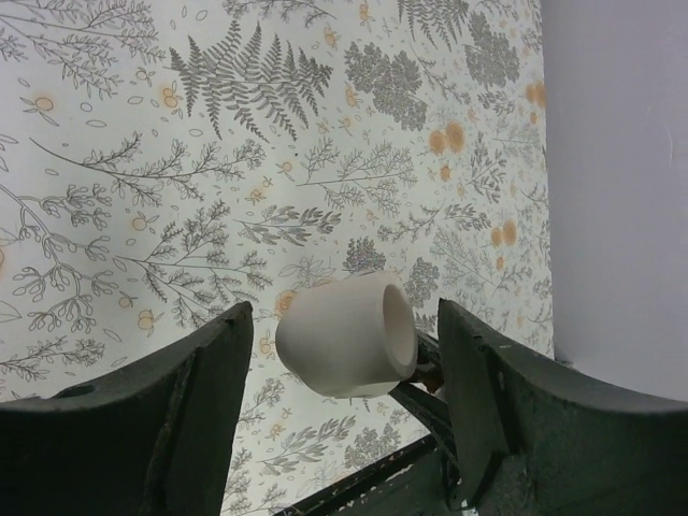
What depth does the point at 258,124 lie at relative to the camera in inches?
13.96

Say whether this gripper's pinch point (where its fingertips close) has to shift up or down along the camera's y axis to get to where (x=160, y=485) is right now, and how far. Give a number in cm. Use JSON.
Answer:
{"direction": "down", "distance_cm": 2.1}

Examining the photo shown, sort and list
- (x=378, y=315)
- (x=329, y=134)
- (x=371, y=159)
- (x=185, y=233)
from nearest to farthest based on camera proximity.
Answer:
(x=378, y=315) < (x=185, y=233) < (x=329, y=134) < (x=371, y=159)

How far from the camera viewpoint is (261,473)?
354 millimetres

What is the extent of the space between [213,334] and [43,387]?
0.709 feet

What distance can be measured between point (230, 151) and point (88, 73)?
0.10m

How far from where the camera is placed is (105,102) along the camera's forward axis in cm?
27.9

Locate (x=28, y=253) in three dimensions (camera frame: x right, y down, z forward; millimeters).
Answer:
(-194, -4, 251)

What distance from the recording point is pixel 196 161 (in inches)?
12.56

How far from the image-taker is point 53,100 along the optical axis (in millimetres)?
260

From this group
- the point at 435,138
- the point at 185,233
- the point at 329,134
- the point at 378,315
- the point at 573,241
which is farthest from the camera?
the point at 573,241

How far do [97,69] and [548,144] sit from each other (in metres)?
0.71

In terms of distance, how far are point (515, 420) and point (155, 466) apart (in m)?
0.07

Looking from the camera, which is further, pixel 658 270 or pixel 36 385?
pixel 658 270

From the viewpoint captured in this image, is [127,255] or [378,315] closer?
[378,315]

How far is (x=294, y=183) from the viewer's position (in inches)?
14.87

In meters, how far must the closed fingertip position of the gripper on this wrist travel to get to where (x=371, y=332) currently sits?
0.03

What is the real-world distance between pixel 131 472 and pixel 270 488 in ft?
1.11

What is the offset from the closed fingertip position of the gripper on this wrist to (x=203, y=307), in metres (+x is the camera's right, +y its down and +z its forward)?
(-0.110, 0.018, 0.173)

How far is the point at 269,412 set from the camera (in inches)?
14.14

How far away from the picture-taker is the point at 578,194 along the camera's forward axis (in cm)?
73.2

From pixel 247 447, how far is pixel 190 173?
0.23m

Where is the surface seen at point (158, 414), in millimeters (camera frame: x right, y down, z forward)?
(-34, 28, 74)

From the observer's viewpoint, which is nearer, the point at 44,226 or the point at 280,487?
the point at 44,226

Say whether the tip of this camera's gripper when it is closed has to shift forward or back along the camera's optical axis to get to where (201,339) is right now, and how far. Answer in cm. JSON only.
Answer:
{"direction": "back", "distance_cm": 4.0}

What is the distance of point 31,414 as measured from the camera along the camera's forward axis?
4.5 centimetres

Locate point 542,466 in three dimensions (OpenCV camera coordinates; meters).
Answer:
(0.032, 0.034, 0.070)
